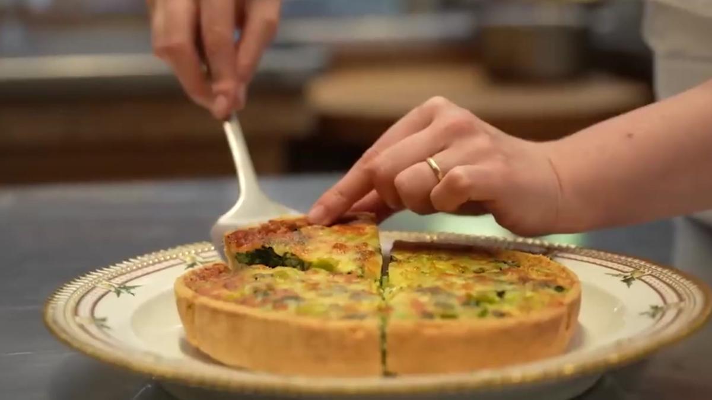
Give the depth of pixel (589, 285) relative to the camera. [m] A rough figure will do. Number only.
0.94

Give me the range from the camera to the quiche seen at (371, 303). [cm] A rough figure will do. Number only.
83

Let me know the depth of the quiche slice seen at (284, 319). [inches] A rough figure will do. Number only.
31

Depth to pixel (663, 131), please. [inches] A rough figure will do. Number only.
38

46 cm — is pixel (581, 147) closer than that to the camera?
No

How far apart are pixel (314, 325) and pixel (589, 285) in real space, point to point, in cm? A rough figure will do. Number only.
23

